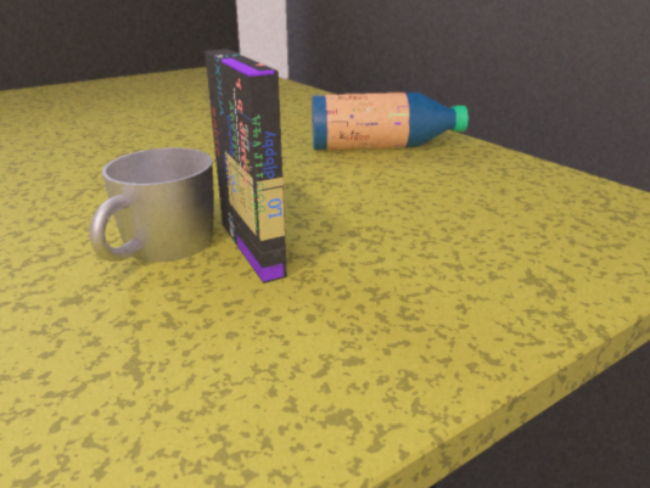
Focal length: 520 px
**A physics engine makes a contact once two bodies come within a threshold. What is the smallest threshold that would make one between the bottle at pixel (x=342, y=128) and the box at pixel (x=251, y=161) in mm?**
175

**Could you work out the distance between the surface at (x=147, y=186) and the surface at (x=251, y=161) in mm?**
82

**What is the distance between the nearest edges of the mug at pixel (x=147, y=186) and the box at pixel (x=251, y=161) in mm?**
5

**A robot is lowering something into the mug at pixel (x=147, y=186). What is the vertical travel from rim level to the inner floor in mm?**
63

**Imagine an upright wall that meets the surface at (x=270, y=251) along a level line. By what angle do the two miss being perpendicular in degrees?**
90

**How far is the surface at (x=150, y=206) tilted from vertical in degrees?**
3

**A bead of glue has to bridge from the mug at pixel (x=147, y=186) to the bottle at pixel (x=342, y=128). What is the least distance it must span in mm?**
190

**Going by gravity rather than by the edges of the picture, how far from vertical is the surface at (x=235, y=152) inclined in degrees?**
0

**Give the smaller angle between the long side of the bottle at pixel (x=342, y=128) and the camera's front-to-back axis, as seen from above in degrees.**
86

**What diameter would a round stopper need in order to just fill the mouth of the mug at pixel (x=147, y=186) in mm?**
76

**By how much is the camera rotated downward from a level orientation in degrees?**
29

